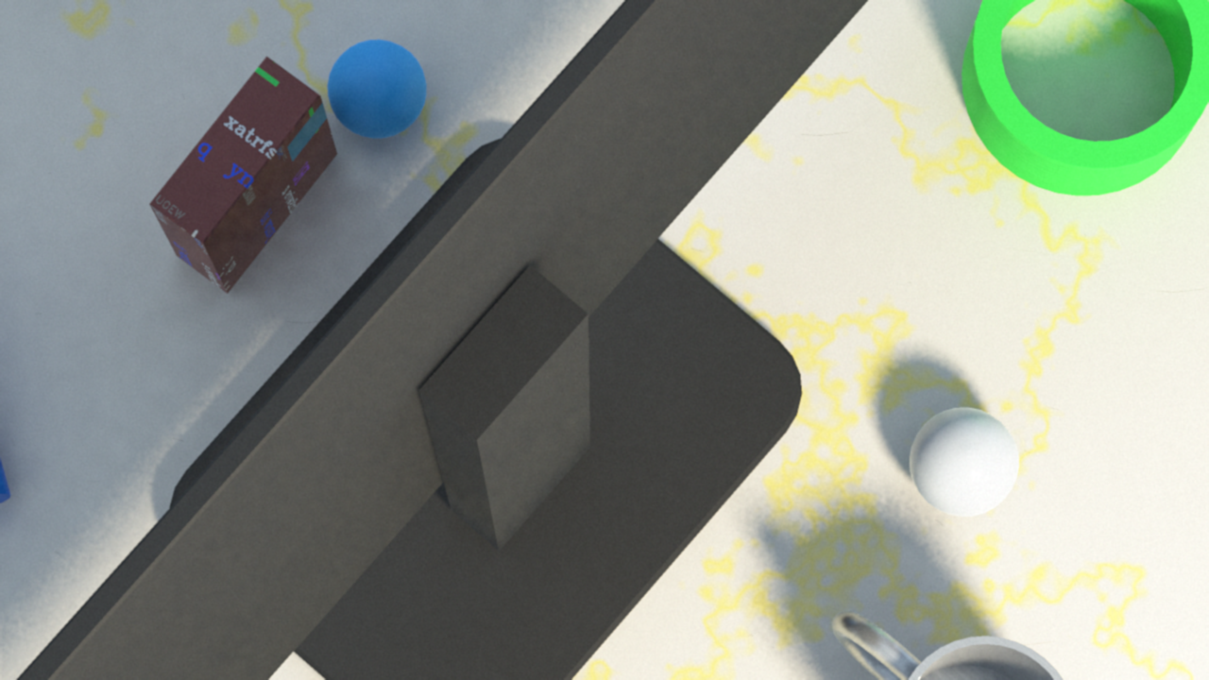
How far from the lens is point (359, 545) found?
4.413ft

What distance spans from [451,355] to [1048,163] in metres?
0.351

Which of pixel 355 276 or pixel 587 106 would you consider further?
pixel 355 276

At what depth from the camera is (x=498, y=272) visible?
3.877 feet

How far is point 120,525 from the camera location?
147.9 centimetres

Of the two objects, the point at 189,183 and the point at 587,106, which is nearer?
the point at 587,106

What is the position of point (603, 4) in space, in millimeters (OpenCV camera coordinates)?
(-1, -137, 1520)

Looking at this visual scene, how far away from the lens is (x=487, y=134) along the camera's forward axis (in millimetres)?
1509

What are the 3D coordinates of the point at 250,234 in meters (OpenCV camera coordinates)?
(-0.139, -0.041, 1.464)

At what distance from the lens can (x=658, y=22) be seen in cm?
110.6

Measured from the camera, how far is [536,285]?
3.975 feet

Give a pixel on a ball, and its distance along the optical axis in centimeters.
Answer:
[377,89], 147.2 centimeters

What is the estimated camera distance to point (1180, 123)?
1.461 metres

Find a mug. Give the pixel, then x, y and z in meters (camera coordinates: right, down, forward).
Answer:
(943, 662), at (0.130, 0.124, 1.431)

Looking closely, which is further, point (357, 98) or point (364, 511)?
point (357, 98)

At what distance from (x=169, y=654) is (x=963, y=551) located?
1.355ft

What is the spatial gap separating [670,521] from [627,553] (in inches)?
0.83

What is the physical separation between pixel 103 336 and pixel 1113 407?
40.6 cm

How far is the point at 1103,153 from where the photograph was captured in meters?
1.459
